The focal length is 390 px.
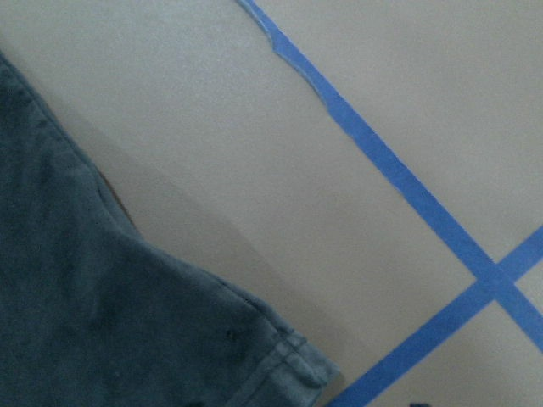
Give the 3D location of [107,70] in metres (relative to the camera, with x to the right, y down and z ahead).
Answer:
(-0.084, -0.067, 0.199)

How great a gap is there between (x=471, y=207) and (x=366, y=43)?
0.089 metres

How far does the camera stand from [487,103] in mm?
175

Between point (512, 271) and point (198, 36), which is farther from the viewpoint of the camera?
point (198, 36)

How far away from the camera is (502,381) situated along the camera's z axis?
0.159 meters

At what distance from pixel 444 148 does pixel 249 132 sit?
0.088 m

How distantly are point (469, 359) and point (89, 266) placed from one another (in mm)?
168

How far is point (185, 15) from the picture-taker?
0.198 meters

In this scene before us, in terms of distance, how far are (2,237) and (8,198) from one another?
0.062 feet

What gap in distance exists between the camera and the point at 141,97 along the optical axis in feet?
0.640

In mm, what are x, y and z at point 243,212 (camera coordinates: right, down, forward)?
(-13, 5, 181)

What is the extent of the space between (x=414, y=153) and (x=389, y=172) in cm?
1.4

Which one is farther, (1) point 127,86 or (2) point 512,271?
(1) point 127,86

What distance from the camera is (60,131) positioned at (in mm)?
192

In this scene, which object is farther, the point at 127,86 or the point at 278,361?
the point at 127,86

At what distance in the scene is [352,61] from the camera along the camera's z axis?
18.4 cm

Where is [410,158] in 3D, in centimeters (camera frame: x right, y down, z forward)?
(6.2, -2.0, 17.5)

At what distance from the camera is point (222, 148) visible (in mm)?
186

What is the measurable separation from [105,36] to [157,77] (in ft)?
0.123

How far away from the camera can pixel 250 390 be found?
159 millimetres

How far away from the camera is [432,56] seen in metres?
0.180
